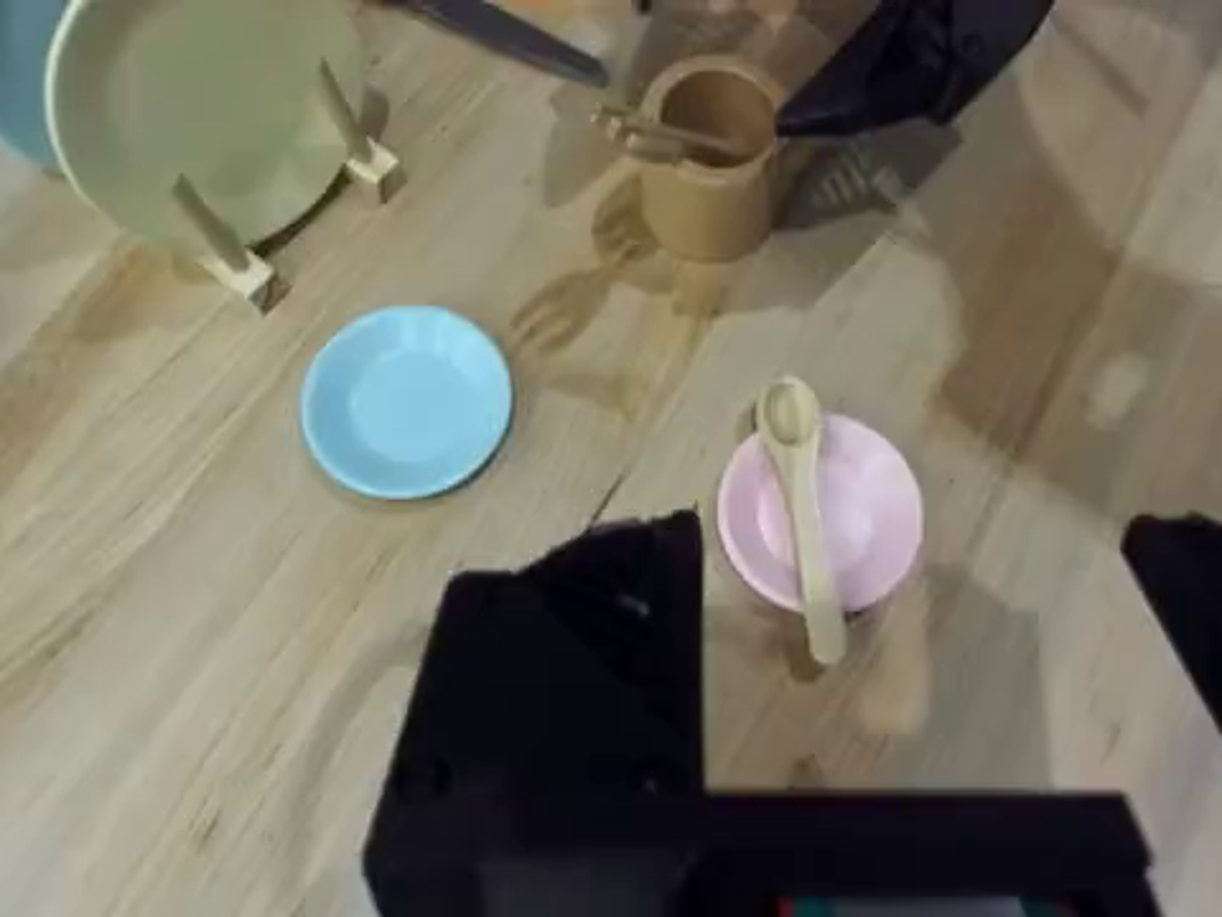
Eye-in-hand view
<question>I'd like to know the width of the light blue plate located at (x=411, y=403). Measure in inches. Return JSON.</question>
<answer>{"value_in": 3.2}</answer>
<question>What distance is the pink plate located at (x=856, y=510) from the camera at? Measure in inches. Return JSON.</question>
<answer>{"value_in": 14.1}</answer>
